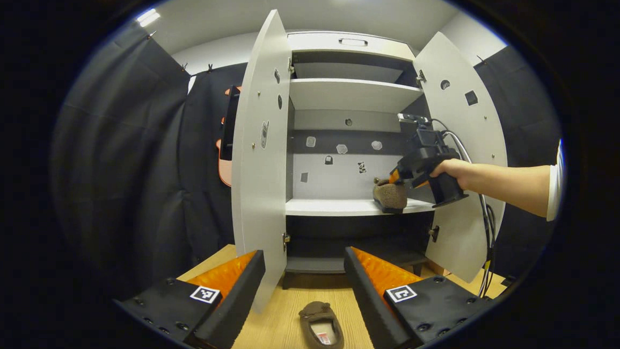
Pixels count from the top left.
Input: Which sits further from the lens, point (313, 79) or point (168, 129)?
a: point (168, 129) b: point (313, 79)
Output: a
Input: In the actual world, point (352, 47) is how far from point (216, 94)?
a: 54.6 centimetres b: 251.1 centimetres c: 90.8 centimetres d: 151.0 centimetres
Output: c
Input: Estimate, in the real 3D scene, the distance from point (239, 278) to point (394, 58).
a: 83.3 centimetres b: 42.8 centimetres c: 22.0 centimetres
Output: a
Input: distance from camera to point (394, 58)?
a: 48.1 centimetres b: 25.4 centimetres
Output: a
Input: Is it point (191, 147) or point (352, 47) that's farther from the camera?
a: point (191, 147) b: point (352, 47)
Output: a
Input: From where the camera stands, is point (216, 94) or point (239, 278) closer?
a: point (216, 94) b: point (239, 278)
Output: b
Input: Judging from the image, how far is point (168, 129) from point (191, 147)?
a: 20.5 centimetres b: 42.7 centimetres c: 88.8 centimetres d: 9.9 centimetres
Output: a
